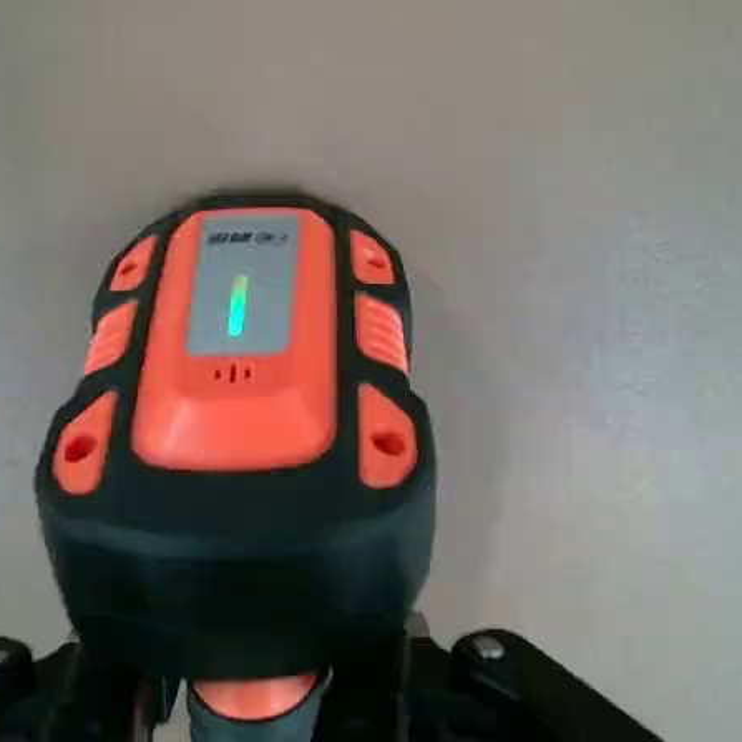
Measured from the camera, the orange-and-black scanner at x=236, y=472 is one hundred one millimetres away.
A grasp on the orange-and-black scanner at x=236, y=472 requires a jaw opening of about sixty-five millimetres.
